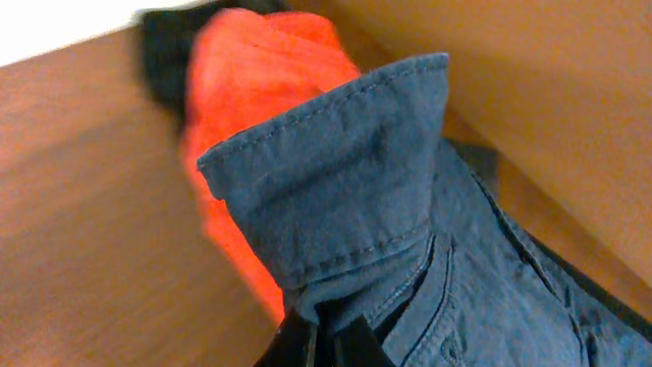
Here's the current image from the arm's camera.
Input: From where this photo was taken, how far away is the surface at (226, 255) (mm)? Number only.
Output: 250
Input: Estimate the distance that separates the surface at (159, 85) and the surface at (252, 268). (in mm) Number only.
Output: 191
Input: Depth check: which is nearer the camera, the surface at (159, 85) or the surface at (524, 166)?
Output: surface at (159, 85)
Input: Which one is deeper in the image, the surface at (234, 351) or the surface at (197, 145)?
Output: surface at (197, 145)
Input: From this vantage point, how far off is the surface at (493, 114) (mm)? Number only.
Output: 366
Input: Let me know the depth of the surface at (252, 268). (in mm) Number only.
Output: 236
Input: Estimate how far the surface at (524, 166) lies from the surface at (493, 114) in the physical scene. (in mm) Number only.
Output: 69
